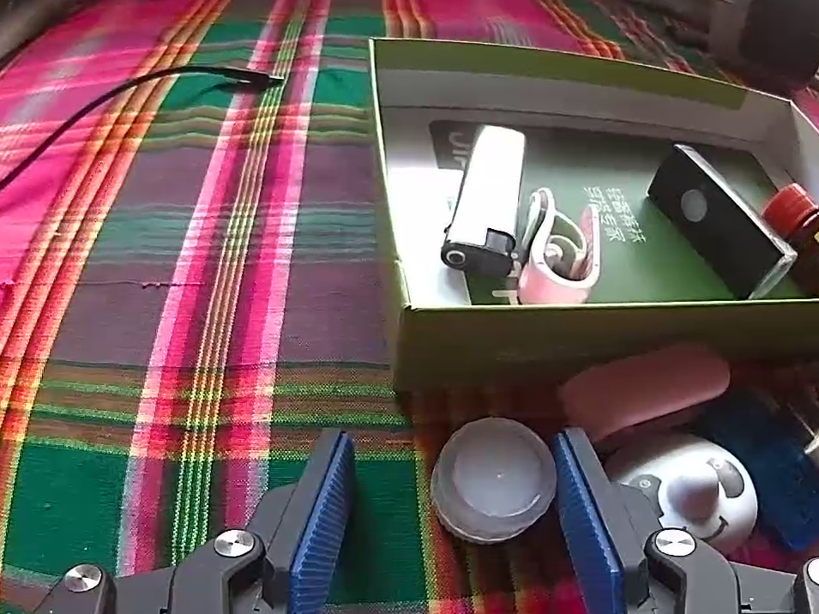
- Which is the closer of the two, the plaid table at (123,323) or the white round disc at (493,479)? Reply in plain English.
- In this photo, of the plaid table at (123,323) and the white round disc at (493,479), the one closer to the camera is the white round disc.
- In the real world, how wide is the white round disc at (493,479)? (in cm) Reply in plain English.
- In reality, the white round disc at (493,479) is 3.0 cm wide.
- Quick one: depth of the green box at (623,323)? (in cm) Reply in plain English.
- Relative to the camera, the green box at (623,323) sits at a depth of 12.7 cm.
